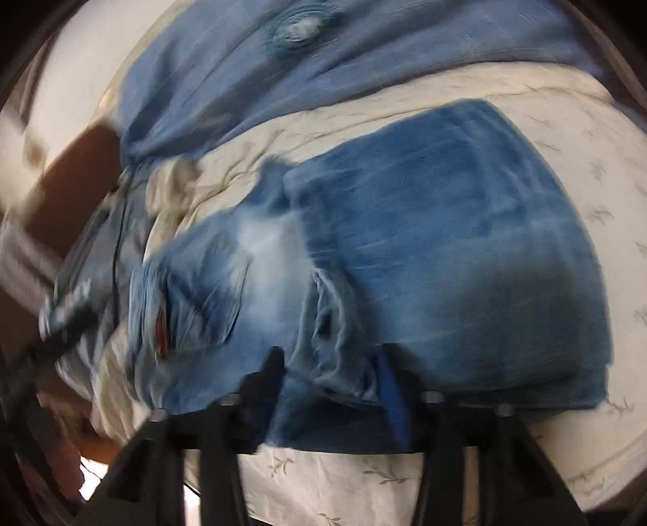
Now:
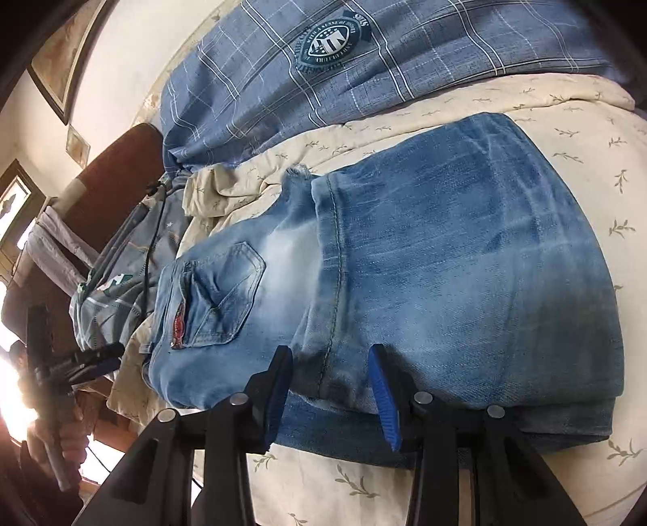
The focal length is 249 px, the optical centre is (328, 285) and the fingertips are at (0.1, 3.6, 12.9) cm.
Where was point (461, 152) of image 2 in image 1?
[443, 138]
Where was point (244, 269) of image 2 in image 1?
[225, 266]
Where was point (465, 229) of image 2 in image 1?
[452, 214]
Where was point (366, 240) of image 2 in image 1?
[353, 231]
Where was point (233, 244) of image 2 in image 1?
[210, 240]
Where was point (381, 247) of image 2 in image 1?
[368, 237]
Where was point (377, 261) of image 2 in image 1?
[366, 253]
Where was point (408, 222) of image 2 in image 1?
[393, 210]
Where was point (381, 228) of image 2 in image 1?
[367, 218]
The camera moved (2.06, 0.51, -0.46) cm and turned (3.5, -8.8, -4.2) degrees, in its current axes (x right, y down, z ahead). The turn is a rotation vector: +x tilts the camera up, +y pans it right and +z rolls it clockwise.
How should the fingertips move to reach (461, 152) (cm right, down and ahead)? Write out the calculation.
Match in image 1: (443, 138)
Lens distortion: too large to triangulate
Estimated depth ≈ 11.7 cm
Right of the camera ≈ 7.9 cm
Down from the camera ≈ -7.9 cm
Offset = (right, down, depth) - fingertips = (7.9, -7.9, 11.7) - (0.1, 3.6, 12.9) = (7.8, -11.5, -1.2) cm
Between the fingers? no
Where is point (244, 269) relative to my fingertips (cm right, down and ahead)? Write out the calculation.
Match in image 1: (225, 266)
Lens distortion: too large to triangulate
Estimated depth ≈ 21.4 cm
Right of the camera ≈ -7.5 cm
Down from the camera ≈ -1.4 cm
Offset = (right, down, depth) - fingertips = (-7.5, -1.4, 21.4) - (0.1, 3.6, 12.9) = (-7.6, -5.0, 8.5) cm
Between the fingers? no
